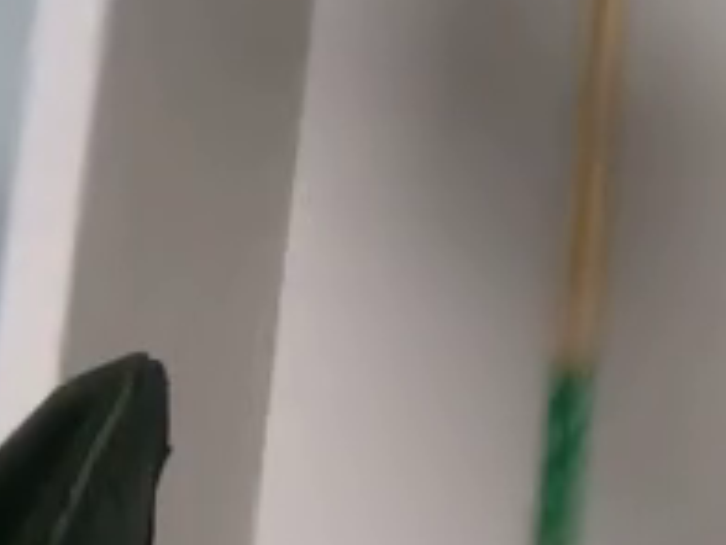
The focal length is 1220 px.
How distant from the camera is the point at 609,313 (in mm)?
418

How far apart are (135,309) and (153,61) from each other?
0.068 m

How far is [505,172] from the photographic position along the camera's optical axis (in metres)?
0.435

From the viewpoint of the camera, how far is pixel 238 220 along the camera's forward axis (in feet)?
1.334

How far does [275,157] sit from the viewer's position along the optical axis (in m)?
0.434

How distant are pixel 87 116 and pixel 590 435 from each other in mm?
196

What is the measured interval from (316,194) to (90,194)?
136 millimetres

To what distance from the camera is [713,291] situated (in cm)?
41.0

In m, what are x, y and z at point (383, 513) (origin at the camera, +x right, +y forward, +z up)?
(0.008, 0.424, -0.085)

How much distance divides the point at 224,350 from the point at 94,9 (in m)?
0.117

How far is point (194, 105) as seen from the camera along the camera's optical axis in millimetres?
373

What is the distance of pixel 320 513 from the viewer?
428 millimetres

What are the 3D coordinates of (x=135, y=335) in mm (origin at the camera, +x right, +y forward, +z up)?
(-61, 345, -18)

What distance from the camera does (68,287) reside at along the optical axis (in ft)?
1.029

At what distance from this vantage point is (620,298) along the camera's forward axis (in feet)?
1.371

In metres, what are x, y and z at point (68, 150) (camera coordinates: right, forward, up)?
(-0.071, 0.318, 0.029)

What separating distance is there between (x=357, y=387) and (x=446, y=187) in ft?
0.256

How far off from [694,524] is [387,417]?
0.374ft
